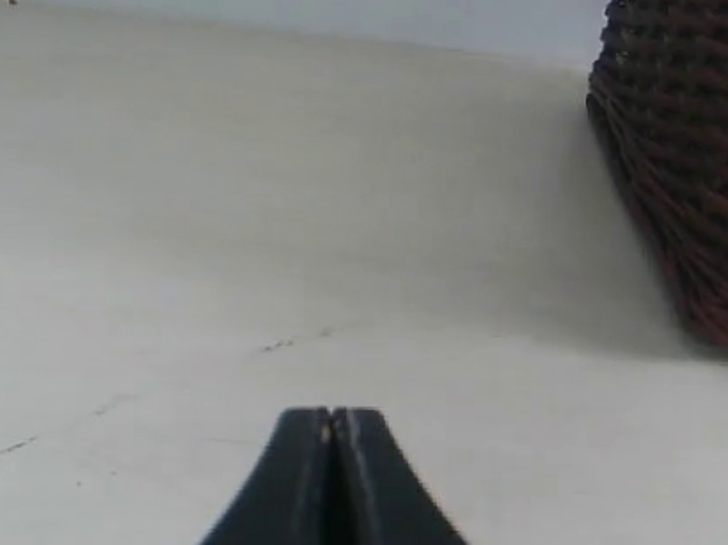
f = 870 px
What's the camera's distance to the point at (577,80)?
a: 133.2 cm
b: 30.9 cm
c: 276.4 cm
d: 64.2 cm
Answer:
d
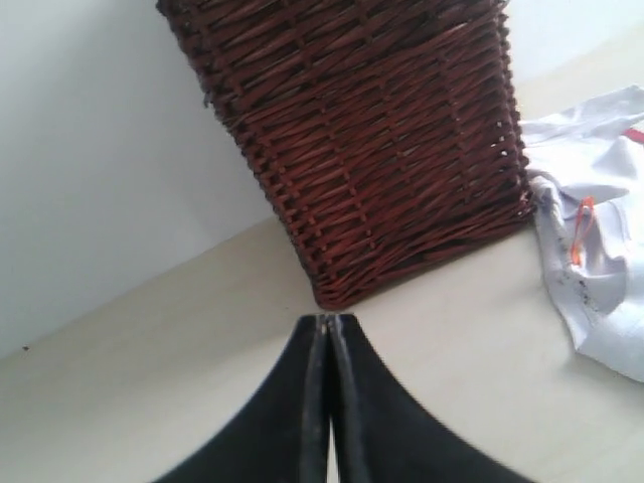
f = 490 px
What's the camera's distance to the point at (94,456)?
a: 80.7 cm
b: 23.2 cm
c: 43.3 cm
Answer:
c
